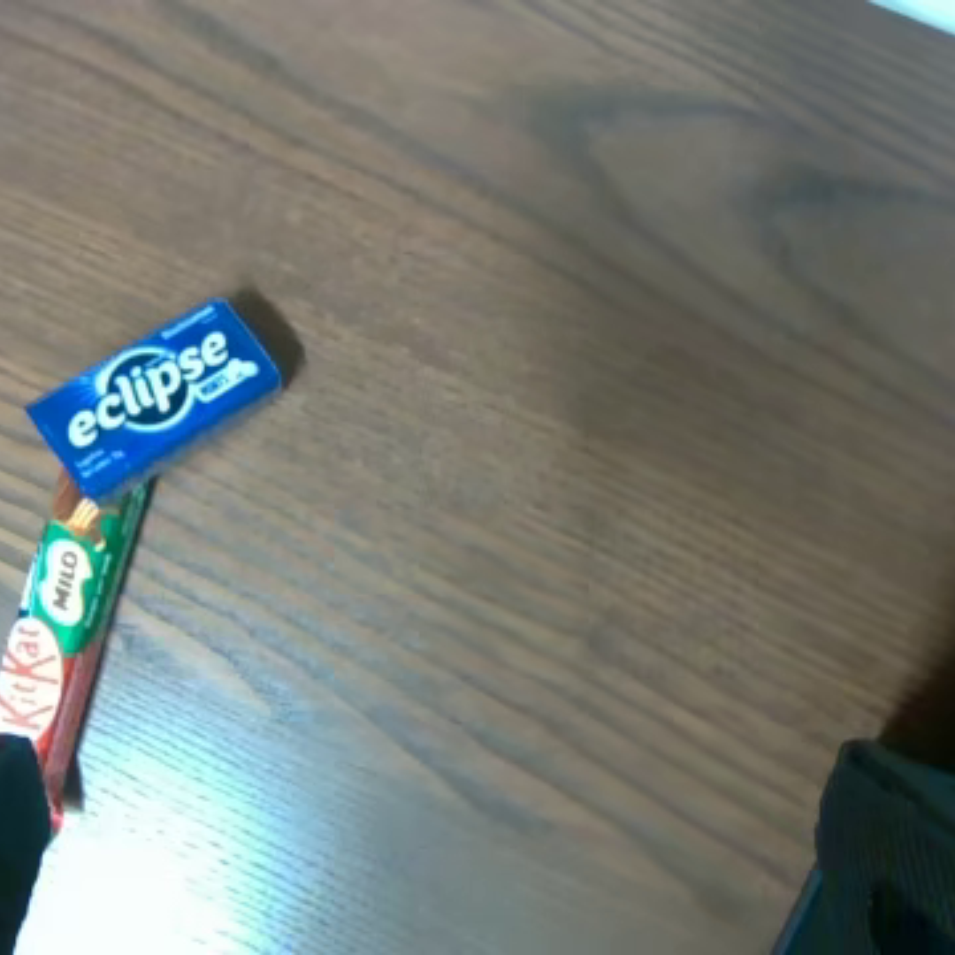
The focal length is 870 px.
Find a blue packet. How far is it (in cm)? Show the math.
Position in the image: (149, 399)
Opposite edges: (59, 458), (256, 337)
Size in the image = √((256 − 59)² + (458 − 337)²) = 231 px
True size ≈ 7.6 cm
Depth = focal length × true size ÷ size in the image = 870 × 7.6 ÷ 231 = 28.6 cm
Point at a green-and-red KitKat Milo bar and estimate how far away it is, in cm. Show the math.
Position in the image: (51, 661)
Opposite edges: (9, 631), (99, 655)
Size in the image = √((99 − 9)² + (655 − 631)²) = 93 px
True size ≈ 3.0 cm
Depth = focal length × true size ÷ size in the image = 870 × 3.0 ÷ 93 = 28.1 cm
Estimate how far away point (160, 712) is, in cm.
30.8
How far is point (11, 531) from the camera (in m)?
0.32
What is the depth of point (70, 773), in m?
0.30
